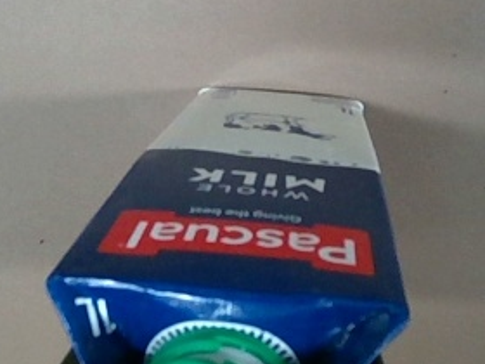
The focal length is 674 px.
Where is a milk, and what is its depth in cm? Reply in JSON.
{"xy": [250, 208], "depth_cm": 15.1}
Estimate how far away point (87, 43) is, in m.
0.302
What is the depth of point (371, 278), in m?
0.126
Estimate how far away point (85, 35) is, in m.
0.301
